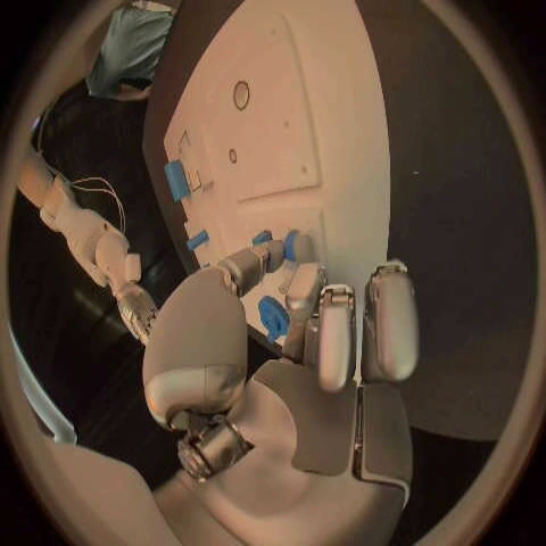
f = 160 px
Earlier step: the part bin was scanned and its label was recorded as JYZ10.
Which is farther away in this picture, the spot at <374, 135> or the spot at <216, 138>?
spot at <216, 138>

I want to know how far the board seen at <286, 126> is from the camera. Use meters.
0.099

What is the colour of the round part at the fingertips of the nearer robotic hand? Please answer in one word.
Blue

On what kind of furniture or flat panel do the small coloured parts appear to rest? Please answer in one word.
Board

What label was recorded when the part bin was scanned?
The label recorded for the part bin was JYZ10.

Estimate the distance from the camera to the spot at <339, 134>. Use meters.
0.086

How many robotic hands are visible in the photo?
Two robotic hands are visible.

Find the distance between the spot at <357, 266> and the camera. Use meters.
0.125

